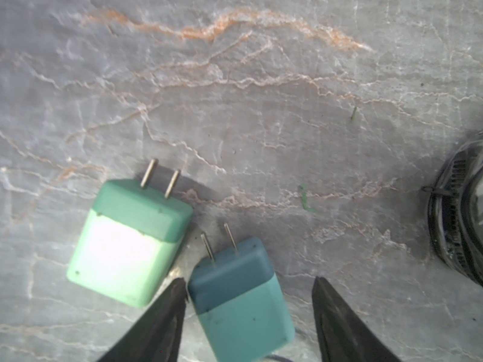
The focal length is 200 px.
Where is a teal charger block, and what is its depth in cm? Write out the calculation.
Position in the image: (239, 300)
Edge pixels: (195, 312), (276, 276)
Apparent size = √((276 − 195)² + (312 − 276)²) = 89 px
True size ≈ 4.0 cm
Distance from the camera = focal length × true size / apparent size = 200 × 4.0 / 89 = 9.0 cm
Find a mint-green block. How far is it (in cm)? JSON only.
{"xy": [126, 242], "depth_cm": 9.2}
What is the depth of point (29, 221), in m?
0.112
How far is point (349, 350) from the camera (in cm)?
6.7
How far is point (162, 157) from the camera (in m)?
0.120
